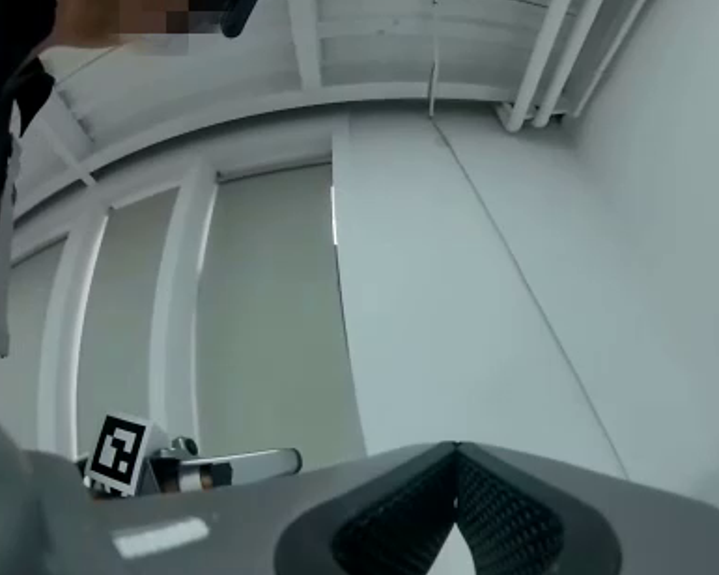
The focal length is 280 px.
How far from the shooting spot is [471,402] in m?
0.823

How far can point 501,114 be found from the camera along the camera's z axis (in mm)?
1409

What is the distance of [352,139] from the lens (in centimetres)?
144.5

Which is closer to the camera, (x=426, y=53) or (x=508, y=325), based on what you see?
(x=508, y=325)

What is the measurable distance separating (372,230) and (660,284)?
4.513 ft

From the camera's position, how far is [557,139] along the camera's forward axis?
1.344 meters

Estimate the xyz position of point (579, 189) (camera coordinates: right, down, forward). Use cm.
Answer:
(111.6, -56.5, 115.5)

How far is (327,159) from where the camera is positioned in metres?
1.609

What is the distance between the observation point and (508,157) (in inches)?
50.53

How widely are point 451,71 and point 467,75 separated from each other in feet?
0.324

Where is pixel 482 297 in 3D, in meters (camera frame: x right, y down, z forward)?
(0.449, 0.034, 0.973)

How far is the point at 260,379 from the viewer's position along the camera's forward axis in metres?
1.169

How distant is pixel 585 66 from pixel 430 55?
0.863 metres

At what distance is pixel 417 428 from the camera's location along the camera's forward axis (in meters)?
0.821

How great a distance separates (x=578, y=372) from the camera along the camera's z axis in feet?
2.553

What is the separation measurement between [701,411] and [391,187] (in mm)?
1774

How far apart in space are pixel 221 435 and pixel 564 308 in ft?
4.859

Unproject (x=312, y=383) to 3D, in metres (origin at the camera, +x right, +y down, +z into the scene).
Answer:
(-0.198, 0.377, 1.134)

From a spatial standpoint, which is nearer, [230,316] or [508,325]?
[508,325]

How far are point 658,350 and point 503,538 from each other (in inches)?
54.56

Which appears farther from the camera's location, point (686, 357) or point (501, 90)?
point (501, 90)
